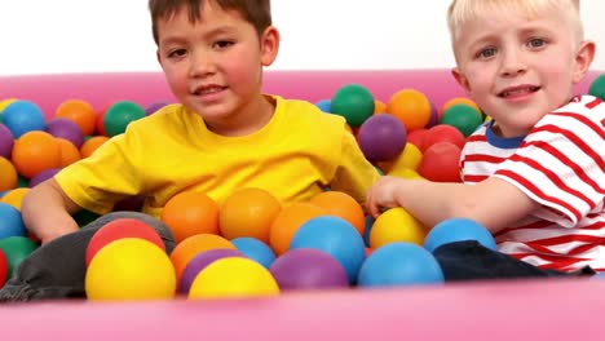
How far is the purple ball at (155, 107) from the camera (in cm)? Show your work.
Opposite edges: (145, 114), (167, 102)
Physical size ~ 5.3 cm
Size in the image = sqrt((167 - 145)**2 + (114 - 102)**2) = 25 px
Focal length ~ 820 px
Depth = focal length * physical size / size in the image = 820 * 5.3 / 25 = 173.8 cm
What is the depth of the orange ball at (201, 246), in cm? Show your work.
Opposite edges: (176, 277), (232, 244)
Physical size ~ 7.3 cm
Size in the image = sqrt((232 - 176)**2 + (277 - 244)**2) = 65 px
Depth = focal length * physical size / size in the image = 820 * 7.3 / 65 = 92.1 cm
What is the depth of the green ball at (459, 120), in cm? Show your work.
Opposite edges: (446, 109), (478, 126)
Physical size ~ 7.7 cm
Size in the image = sqrt((478 - 446)**2 + (126 - 109)**2) = 36 px
Depth = focal length * physical size / size in the image = 820 * 7.7 / 36 = 175.4 cm
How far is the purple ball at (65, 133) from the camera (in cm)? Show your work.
Opposite edges: (46, 123), (83, 141)
Physical size ~ 8.7 cm
Size in the image = sqrt((83 - 46)**2 + (141 - 123)**2) = 41 px
Depth = focal length * physical size / size in the image = 820 * 8.7 / 41 = 174.0 cm
